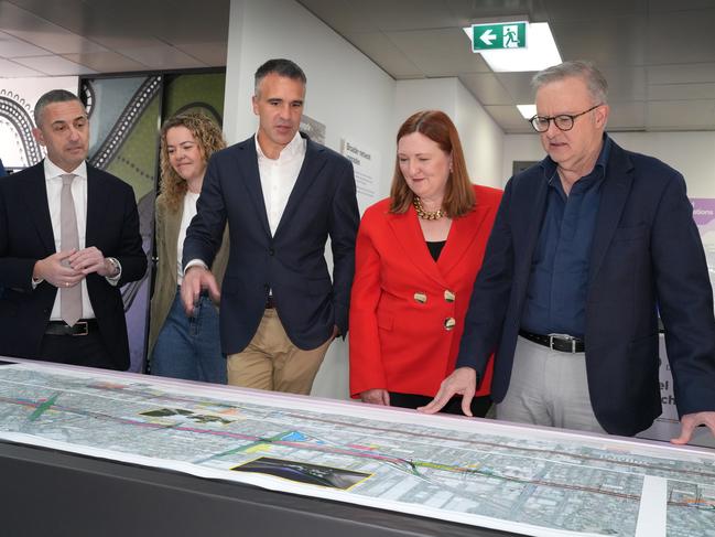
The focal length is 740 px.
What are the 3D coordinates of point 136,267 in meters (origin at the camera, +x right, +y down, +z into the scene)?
(-0.83, 0.00, 2.77)

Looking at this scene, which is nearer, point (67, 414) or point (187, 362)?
point (67, 414)

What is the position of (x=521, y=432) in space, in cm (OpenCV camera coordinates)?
(31, 31, 140)

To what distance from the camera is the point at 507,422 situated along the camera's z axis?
1501mm

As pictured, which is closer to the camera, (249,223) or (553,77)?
(553,77)

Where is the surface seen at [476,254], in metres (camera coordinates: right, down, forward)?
(0.37, -0.04, 2.33)

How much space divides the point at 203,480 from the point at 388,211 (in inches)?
61.7

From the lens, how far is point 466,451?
3.92 ft

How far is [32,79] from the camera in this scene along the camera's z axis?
8.07 m

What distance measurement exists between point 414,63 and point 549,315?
5.16 m

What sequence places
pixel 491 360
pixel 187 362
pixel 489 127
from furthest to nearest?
pixel 489 127 → pixel 187 362 → pixel 491 360

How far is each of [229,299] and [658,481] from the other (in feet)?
5.79

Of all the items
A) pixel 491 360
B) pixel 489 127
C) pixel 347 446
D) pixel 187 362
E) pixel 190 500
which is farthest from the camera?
pixel 489 127

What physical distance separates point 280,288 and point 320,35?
12.1 feet

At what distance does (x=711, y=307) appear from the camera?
177 centimetres

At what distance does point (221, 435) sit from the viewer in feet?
3.94

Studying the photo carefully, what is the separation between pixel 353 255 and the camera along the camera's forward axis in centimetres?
262

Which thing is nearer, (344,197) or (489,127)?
(344,197)

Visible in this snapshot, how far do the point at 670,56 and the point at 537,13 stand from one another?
1522 millimetres

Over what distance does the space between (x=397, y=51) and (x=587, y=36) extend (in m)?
1.57

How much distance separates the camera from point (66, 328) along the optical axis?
8.49 ft

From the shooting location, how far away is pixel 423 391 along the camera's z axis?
231cm

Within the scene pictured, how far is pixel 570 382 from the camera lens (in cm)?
191
